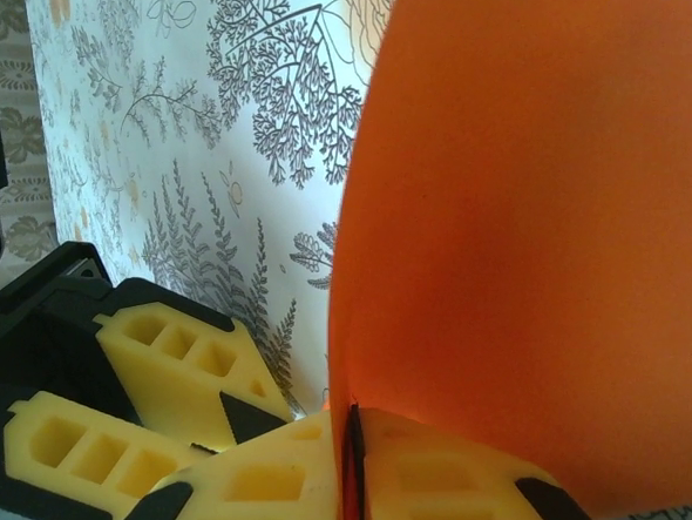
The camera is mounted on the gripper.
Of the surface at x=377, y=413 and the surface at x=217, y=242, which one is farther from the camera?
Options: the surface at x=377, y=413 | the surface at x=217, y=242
the surface at x=217, y=242

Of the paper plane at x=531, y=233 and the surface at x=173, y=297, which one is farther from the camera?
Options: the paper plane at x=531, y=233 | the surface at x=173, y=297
the surface at x=173, y=297

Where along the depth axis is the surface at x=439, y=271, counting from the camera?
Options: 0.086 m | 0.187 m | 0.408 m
0.086 m

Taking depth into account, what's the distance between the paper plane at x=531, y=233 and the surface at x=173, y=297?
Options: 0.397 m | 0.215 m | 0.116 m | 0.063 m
0.116 m

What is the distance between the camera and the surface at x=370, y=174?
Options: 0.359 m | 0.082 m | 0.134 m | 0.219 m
0.082 m

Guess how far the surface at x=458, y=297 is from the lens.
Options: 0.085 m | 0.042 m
0.085 m

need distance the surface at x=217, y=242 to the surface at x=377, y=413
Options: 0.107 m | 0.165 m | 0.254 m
0.107 m

